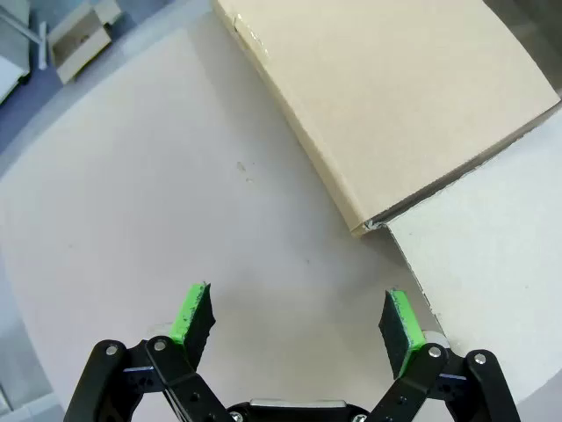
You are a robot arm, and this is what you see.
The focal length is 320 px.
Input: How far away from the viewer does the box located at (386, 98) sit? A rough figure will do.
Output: 13 centimeters
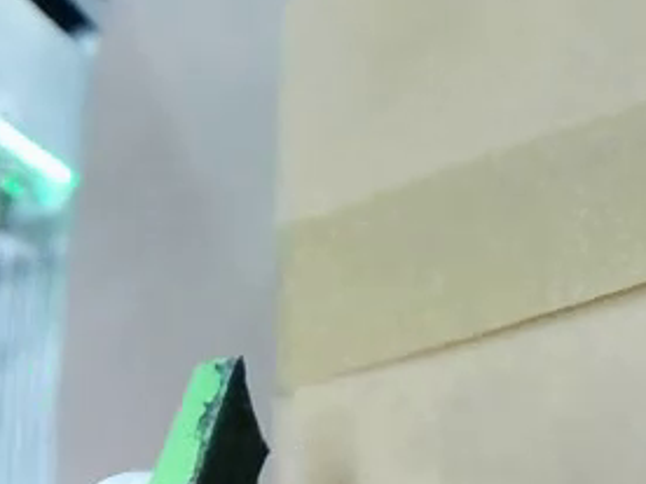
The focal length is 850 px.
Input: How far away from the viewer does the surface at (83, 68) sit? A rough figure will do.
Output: 69 centimeters
